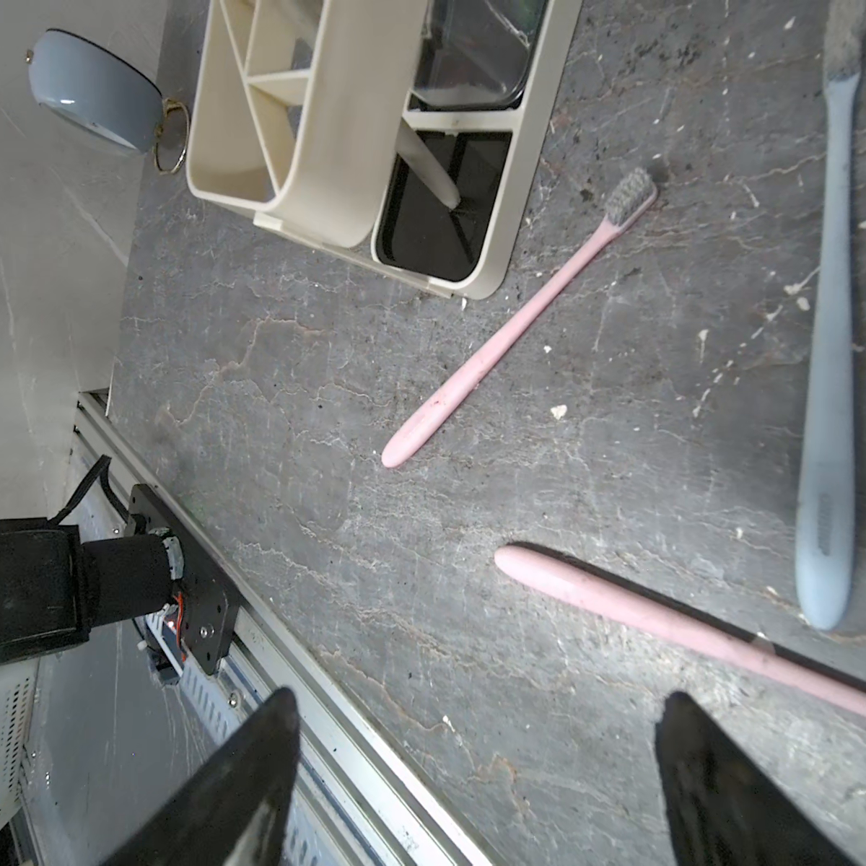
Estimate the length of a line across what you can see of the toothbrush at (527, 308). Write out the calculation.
Physical size ≈ 18.2 cm
Endpoints: (384, 465), (649, 177)
Size in pixels = √((649 - 384)² + (465 - 177)²) = 391 px
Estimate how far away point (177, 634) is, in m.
0.395
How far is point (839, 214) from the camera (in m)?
0.159
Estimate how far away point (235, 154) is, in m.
0.192
